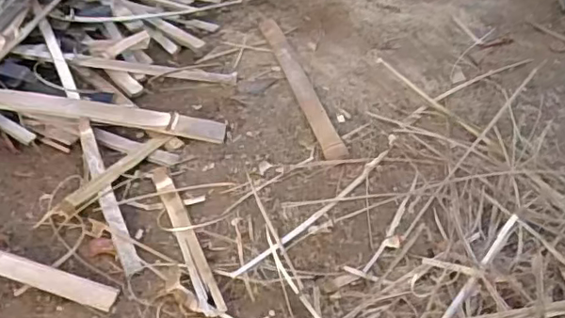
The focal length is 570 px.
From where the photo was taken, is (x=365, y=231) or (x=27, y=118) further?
(x=27, y=118)

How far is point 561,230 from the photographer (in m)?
0.874

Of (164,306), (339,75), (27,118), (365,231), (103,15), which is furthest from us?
(103,15)

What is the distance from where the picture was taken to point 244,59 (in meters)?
1.329

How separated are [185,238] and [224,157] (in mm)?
207

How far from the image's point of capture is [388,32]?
1.395 meters

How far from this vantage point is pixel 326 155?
1.063 metres

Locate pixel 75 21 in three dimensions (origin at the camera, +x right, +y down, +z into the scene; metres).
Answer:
(-0.500, -0.334, 1.378)

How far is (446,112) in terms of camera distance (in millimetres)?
1123

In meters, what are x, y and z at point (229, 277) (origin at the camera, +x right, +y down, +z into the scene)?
(-0.081, 0.180, 0.868)

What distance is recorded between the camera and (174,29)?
4.422 feet

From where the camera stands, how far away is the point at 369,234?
0.932 metres

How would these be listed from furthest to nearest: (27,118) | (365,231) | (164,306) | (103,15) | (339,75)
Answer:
(103,15) → (339,75) → (27,118) → (365,231) → (164,306)

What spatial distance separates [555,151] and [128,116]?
2.692ft

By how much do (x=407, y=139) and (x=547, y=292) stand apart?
1.234ft

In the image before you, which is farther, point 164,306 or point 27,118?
point 27,118

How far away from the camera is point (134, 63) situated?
130.3 cm

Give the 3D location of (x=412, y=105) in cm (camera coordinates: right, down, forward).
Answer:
(26.7, -10.9, 116.7)

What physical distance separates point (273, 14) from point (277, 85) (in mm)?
316

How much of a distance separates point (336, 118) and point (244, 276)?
0.429 metres

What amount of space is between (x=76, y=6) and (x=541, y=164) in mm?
1095

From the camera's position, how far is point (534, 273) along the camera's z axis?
2.660ft
